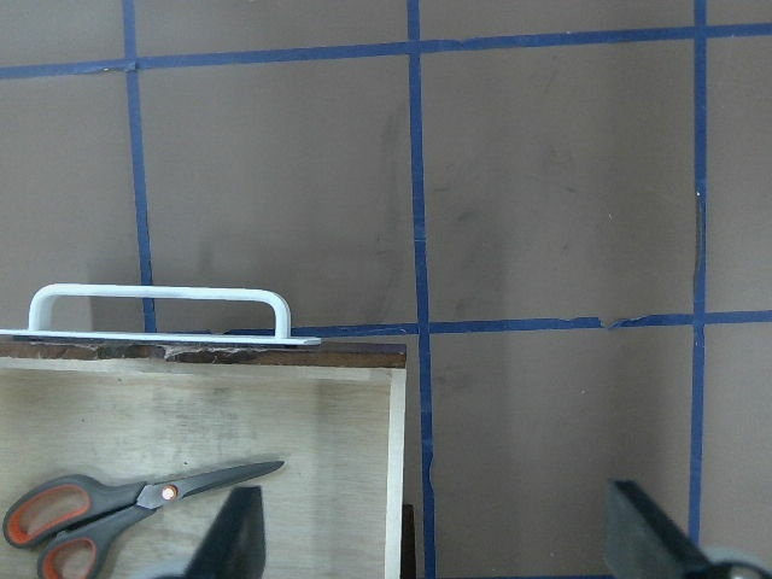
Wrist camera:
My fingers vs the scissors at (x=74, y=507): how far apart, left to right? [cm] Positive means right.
-22.5
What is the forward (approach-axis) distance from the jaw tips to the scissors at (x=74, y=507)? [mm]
208
